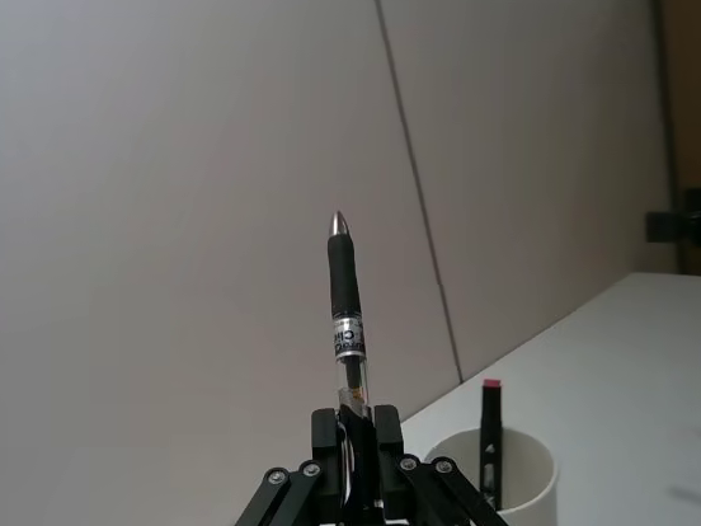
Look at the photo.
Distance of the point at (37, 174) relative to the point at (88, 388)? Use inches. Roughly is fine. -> 7 inches
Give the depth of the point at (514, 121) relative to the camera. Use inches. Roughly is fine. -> 26 inches
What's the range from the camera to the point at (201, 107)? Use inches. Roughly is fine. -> 17 inches
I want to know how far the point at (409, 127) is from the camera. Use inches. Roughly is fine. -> 22 inches
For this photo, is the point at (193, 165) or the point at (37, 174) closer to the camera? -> the point at (37, 174)
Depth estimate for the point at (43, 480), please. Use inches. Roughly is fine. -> 15 inches
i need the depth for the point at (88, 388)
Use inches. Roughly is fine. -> 16 inches
